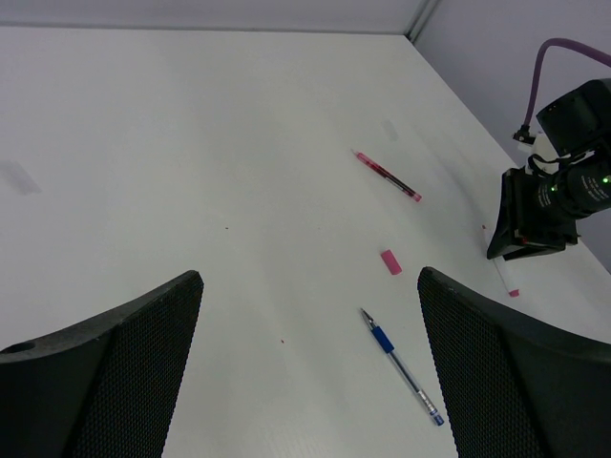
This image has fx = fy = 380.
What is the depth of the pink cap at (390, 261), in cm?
47.5
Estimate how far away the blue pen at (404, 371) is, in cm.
37.2
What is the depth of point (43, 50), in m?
0.467
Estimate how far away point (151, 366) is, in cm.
10.5
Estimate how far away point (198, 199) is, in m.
0.422
